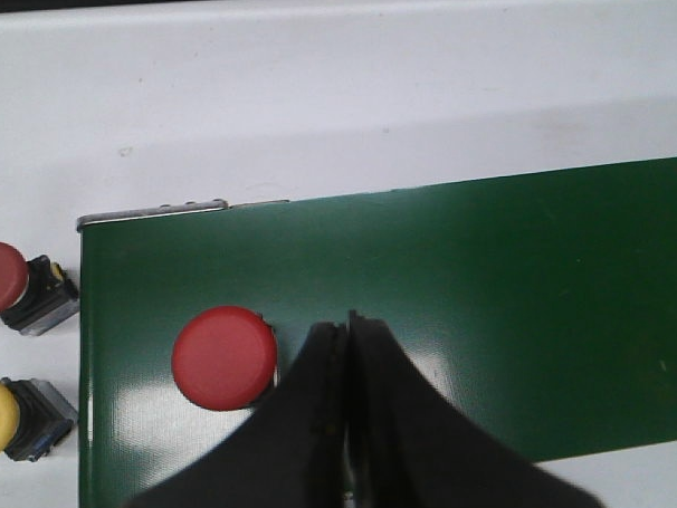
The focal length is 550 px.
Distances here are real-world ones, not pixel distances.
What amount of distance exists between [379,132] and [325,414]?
1.057 ft

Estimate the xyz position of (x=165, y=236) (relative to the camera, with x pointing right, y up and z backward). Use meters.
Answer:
(-0.090, 0.009, -0.289)

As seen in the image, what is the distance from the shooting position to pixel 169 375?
27.3 centimetres

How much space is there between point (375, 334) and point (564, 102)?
34.5 centimetres

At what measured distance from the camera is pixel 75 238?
0.36 meters

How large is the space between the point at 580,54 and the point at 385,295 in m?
0.26

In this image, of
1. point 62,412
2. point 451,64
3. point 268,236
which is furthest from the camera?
point 451,64

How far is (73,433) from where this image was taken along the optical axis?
32.9 cm

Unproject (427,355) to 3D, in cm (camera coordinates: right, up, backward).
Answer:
(4.5, -5.1, -27.9)

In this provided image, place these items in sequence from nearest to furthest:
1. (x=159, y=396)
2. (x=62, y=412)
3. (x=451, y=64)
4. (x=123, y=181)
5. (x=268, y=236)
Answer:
(x=159, y=396)
(x=268, y=236)
(x=62, y=412)
(x=123, y=181)
(x=451, y=64)

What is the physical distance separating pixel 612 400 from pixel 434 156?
0.614 ft

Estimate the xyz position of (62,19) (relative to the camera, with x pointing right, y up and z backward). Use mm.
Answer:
(-201, 171, -398)

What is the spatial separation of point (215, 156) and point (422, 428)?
326 mm

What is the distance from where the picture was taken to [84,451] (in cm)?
26.4

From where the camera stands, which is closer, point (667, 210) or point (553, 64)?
point (667, 210)

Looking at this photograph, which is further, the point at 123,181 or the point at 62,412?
the point at 123,181

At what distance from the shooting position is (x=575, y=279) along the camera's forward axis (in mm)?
290

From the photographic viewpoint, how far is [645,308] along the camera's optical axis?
287 mm

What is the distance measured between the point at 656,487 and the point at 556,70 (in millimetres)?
283

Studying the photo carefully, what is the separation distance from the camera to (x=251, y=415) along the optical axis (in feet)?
0.26

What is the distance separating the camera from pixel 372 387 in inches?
3.49

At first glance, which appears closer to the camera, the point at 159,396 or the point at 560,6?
the point at 159,396

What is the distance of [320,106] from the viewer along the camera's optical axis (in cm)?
38.6
